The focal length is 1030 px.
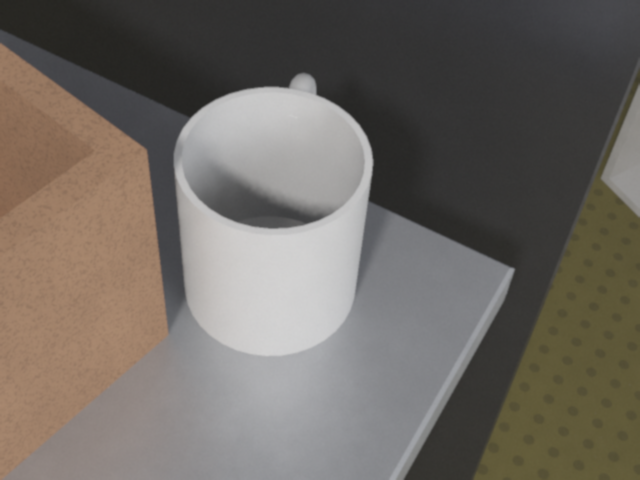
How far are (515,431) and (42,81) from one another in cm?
118.2

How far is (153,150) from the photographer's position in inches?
20.39

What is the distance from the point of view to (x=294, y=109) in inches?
17.04

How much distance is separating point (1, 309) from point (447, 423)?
1.678 ft

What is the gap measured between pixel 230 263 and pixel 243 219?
9.0 centimetres

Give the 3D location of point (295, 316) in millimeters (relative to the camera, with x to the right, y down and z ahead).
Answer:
(-10, 32, 427)

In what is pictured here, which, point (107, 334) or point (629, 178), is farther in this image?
point (629, 178)

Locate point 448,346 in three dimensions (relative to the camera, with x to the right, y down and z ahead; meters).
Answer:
(0.057, 0.047, 0.456)

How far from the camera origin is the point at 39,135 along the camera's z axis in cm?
38.1

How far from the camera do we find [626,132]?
164.4 cm

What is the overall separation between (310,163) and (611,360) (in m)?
1.176

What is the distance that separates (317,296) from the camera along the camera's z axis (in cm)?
42.2

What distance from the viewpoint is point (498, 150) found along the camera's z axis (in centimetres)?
56.4

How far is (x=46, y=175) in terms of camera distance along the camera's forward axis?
400mm

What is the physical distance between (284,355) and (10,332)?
0.133 meters

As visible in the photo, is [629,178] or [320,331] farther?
[629,178]

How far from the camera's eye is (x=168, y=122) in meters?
0.530

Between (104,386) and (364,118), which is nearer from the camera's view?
(104,386)

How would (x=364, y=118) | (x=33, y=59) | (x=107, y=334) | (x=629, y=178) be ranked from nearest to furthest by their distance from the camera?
1. (x=107, y=334)
2. (x=33, y=59)
3. (x=364, y=118)
4. (x=629, y=178)

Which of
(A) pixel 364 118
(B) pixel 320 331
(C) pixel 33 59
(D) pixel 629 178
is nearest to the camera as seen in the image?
(B) pixel 320 331

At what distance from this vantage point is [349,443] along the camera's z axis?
0.425 m

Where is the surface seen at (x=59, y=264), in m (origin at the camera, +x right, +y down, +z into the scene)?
(-0.090, 0.008, 0.355)

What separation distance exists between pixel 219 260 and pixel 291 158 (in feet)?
0.248
